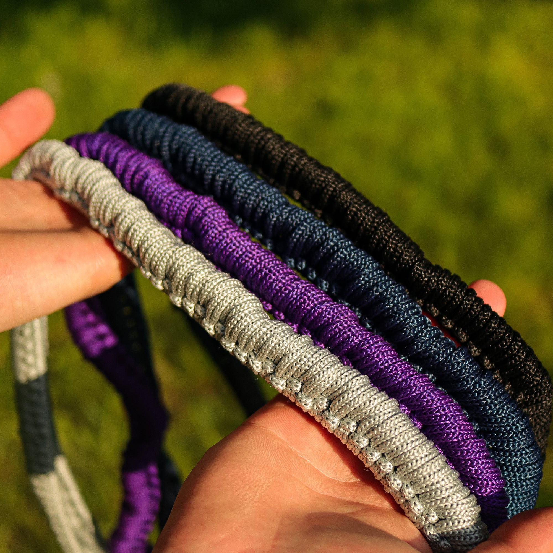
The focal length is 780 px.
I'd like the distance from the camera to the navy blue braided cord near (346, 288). 309 mm
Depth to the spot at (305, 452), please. 303 mm
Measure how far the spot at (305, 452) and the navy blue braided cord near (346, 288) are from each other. 66 mm
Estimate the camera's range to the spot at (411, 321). 299 mm
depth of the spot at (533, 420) 306 mm
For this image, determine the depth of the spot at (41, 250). 340 mm
